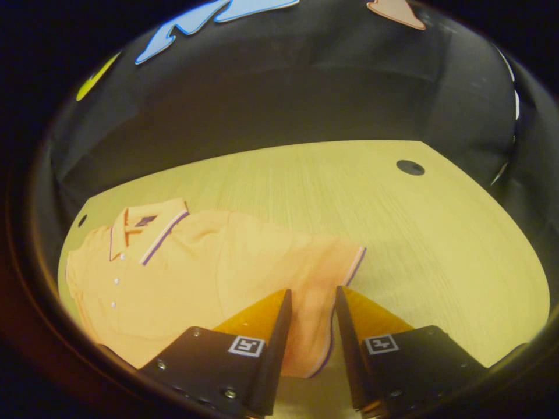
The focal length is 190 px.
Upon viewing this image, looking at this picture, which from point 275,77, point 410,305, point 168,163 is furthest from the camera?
point 168,163

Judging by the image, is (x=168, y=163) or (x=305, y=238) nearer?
(x=305, y=238)

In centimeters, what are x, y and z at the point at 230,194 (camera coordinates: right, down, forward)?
(-7.0, -2.5, 26.0)

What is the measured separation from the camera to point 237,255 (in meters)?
0.18

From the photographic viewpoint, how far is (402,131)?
0.33 metres

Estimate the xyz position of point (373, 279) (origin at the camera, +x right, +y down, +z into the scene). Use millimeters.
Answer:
(78, 68, 134)

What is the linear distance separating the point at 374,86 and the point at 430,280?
0.38 meters

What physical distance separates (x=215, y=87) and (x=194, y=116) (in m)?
0.08

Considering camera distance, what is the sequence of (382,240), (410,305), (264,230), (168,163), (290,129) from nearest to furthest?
(410,305), (382,240), (264,230), (290,129), (168,163)

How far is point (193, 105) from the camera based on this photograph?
0.28 meters

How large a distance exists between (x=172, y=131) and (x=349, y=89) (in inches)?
14.48

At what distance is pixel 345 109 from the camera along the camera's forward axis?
30.0 centimetres

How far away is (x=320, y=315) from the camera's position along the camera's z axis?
121 millimetres

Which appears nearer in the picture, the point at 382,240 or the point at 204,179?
the point at 382,240

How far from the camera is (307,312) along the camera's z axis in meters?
0.12

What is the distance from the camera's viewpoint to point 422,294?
4.26 inches

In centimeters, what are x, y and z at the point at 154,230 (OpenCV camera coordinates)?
(-17.4, 3.0, 21.1)

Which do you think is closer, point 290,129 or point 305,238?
point 305,238

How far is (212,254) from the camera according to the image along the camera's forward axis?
0.18 metres

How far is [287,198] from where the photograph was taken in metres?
0.23

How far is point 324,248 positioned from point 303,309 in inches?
2.69

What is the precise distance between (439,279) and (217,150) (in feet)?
1.44

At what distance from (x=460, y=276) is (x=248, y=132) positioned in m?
0.42
